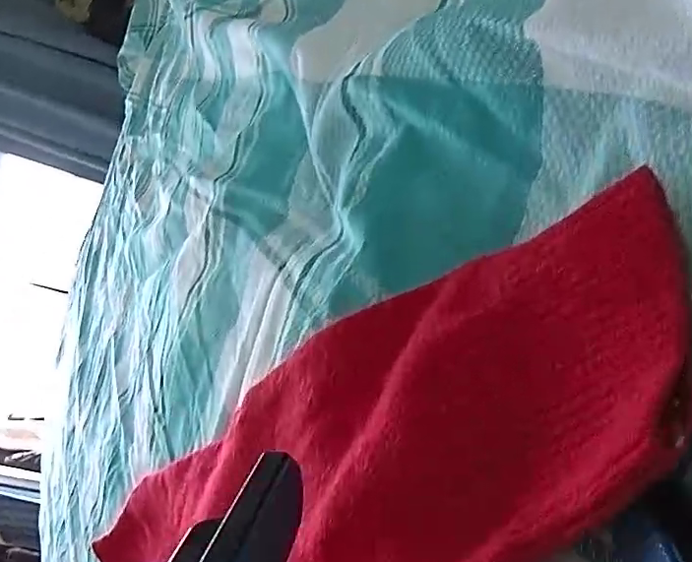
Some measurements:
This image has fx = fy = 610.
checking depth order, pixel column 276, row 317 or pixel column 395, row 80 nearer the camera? Pixel column 395, row 80.
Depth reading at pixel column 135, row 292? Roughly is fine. 656 millimetres.
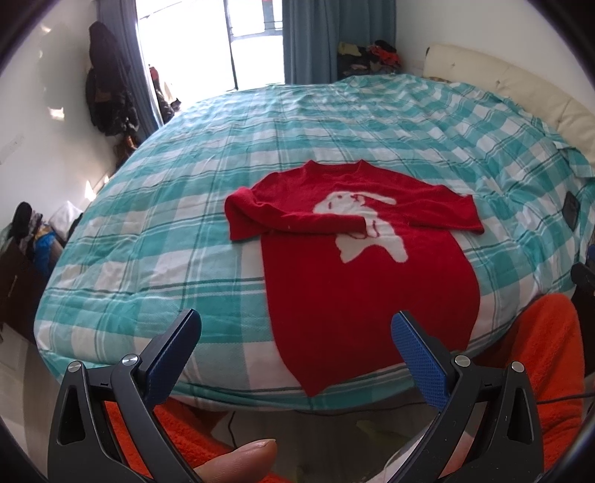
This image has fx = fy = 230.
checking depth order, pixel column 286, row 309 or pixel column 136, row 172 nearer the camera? Pixel column 286, row 309.
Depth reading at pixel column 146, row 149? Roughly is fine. 773 millimetres.
